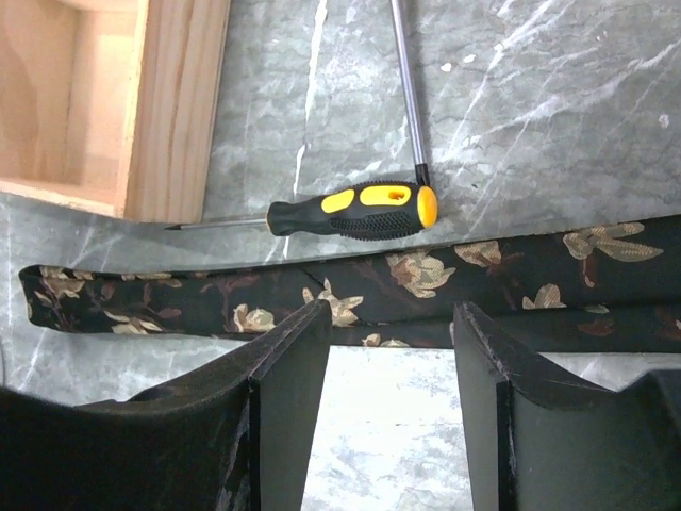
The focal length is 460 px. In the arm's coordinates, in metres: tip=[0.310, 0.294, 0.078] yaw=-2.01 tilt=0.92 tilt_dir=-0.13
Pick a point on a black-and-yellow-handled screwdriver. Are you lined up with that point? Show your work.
Black-and-yellow-handled screwdriver: pixel (380, 210)
Going straight down, the gripper lands at: (441, 296)
Error right in the picture ~ -0.023 m
Error up in the picture ~ 0.037 m
Picture right, in the arm's axes = (cos(yaw), sin(yaw)) = (cos(-2.01), sin(-2.01)) = (-0.425, -0.905)
Picture up, in the arm's axes = (-sin(yaw), cos(yaw)) = (0.905, -0.425)
Move = error right * picture right + error up * picture up = -0.023 * (-0.425, -0.905) + 0.037 * (0.905, -0.425) = (0.043, 0.005) m
Goal = tip + move = (0.310, 0.294) + (0.043, 0.005) = (0.353, 0.299) m
Length of the move = sqrt(0.043**2 + 0.005**2) = 0.043 m
Lined up (within 0.02 m)? 0.043 >= 0.02, so no
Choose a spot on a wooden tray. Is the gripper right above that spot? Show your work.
Wooden tray: pixel (86, 75)
Going straight down, the gripper lands at: (441, 296)
Error right in the picture ~ -0.226 m
Error up in the picture ~ 0.126 m
Picture right, in the arm's axes = (cos(yaw), sin(yaw)) = (cos(-2.01), sin(-2.01)) = (-0.425, -0.905)
Picture up, in the arm's axes = (-sin(yaw), cos(yaw)) = (0.905, -0.425)
Move = error right * picture right + error up * picture up = -0.226 * (-0.425, -0.905) + 0.126 * (0.905, -0.425) = (0.210, 0.151) m
Goal = tip + move = (0.310, 0.294) + (0.210, 0.151) = (0.520, 0.445) m
Length of the move = sqrt(0.210**2 + 0.151**2) = 0.259 m
Lined up (within 0.02 m)? 0.259 >= 0.02, so no
